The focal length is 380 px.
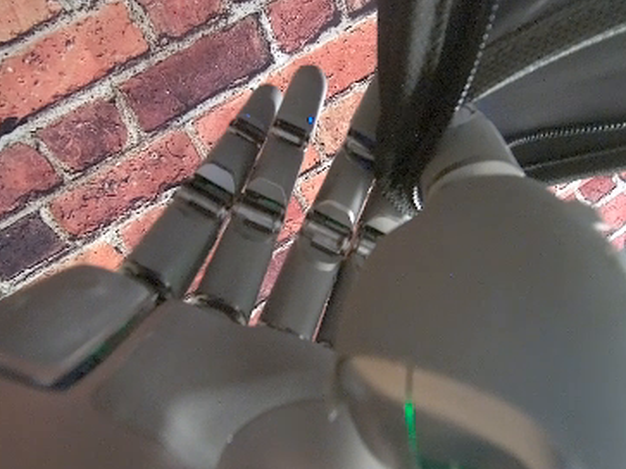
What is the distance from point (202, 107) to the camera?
19.17 inches

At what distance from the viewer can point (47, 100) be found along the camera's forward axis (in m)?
0.434

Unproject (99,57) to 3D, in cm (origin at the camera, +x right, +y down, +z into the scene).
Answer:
(-24.3, -18.6, 43.7)

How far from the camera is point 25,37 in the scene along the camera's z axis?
40.8cm

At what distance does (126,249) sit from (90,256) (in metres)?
0.045

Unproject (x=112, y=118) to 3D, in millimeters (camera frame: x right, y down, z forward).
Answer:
(-241, -130, 462)

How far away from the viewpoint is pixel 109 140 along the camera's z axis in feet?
1.536

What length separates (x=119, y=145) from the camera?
0.474 m

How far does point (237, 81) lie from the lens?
19.23 inches

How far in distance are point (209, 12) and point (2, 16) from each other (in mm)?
209

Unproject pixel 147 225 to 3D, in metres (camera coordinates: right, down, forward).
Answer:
(-0.224, -0.012, 0.517)

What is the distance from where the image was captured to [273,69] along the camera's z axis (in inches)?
19.55

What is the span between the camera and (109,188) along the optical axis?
1.598ft

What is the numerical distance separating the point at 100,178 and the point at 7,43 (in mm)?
153

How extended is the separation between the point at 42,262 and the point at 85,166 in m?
0.132

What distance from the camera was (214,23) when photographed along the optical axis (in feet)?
1.510
